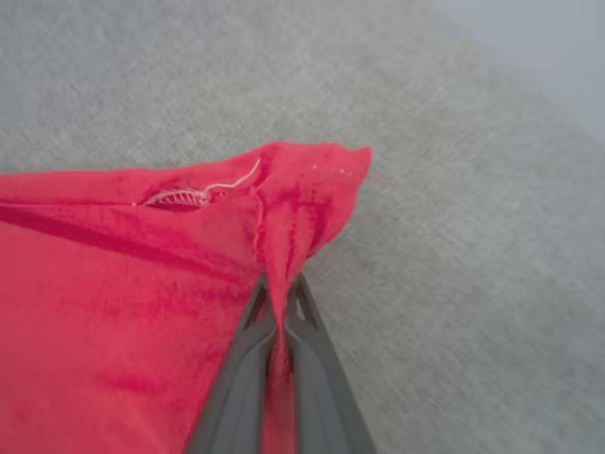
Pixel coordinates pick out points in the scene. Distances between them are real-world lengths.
From point (382, 178), how far is point (415, 414)? Answer in a sentence.
I get 8.7 cm.
Tell me whether point (415, 414) is closer to the camera than point (350, 103).
Yes.
Distance of point (522, 125) from the lens? Answer in a sentence.
That's 13.8 cm.
Which is nearer to us in this shot, point (49, 82) or point (573, 338)? Answer in a sentence.
It looks like point (573, 338) is nearer.
Distance from camera to point (550, 258): does it exceed 30 cm?
No.
